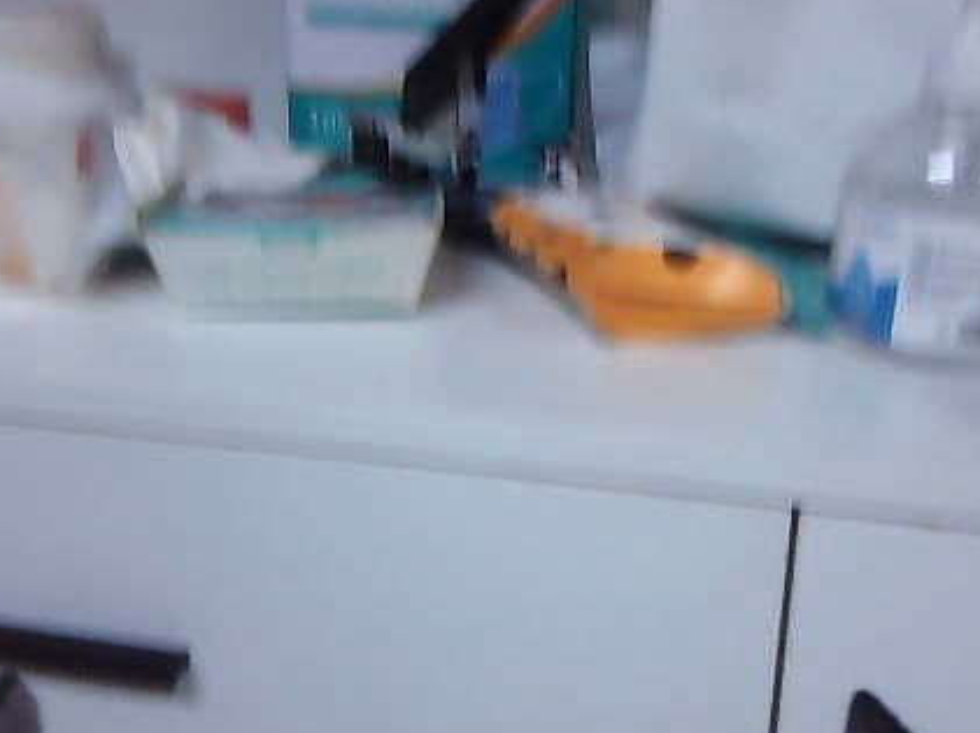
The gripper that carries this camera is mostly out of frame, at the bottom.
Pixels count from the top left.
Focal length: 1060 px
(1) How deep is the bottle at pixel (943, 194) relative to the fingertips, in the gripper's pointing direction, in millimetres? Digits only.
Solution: 322
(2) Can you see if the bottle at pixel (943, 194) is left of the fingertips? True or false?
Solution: false
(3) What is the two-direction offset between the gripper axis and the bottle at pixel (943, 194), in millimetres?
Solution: right: 165 and down: 107
